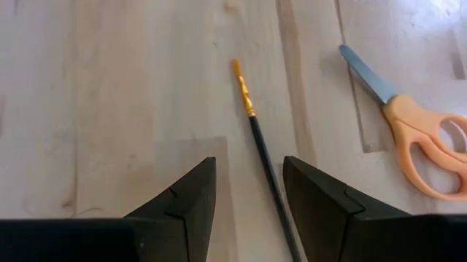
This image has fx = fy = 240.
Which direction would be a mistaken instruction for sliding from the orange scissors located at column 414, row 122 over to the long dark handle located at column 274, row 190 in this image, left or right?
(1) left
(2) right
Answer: 2
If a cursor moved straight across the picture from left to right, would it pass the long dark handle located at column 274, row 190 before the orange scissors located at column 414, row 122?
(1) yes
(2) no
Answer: 1
